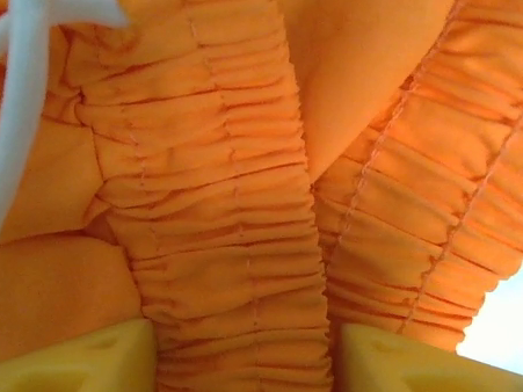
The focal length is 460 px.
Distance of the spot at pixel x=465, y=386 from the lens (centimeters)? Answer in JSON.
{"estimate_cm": 7.1}

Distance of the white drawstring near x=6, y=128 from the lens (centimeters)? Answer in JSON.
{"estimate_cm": 7.3}

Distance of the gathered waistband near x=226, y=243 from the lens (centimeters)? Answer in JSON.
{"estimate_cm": 8.4}

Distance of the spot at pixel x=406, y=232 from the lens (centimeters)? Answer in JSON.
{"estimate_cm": 9.2}

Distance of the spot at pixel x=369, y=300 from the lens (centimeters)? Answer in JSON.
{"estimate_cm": 9.1}

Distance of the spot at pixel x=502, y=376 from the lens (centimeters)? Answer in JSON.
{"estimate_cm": 7.1}

